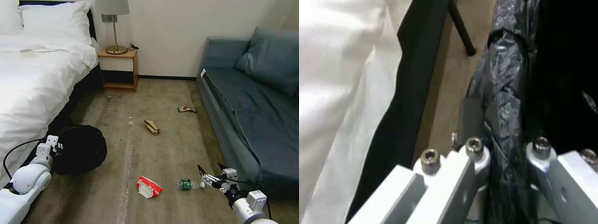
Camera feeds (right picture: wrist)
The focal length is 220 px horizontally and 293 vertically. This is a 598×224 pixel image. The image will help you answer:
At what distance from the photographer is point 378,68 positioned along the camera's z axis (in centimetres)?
22.8

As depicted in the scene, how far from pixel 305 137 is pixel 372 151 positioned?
11.2 cm

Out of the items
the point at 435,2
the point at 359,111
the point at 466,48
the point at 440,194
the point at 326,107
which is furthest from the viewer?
the point at 466,48

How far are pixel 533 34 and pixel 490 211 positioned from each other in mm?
67

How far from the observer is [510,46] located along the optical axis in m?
0.105

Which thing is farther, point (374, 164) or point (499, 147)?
point (374, 164)

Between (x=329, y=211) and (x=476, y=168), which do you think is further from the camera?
(x=329, y=211)

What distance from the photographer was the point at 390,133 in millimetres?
309

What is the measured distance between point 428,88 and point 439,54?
373mm

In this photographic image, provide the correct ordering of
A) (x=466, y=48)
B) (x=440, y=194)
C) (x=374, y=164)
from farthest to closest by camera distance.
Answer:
(x=466, y=48) → (x=374, y=164) → (x=440, y=194)

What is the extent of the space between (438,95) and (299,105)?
519mm

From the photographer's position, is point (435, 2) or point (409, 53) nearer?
point (409, 53)

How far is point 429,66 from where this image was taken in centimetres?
41.3

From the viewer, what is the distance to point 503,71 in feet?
0.334

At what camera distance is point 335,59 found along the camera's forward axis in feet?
0.597

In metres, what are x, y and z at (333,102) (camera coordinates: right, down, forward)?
(-0.090, -0.006, 0.185)

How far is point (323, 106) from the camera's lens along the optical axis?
0.178m

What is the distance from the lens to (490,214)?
9.7cm

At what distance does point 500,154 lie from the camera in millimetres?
92

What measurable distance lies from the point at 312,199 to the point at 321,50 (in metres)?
0.083

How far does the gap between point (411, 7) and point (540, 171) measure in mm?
328

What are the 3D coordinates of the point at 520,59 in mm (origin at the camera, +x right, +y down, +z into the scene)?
(34, -19, 102)

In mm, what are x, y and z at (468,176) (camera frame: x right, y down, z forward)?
(8, 18, 84)
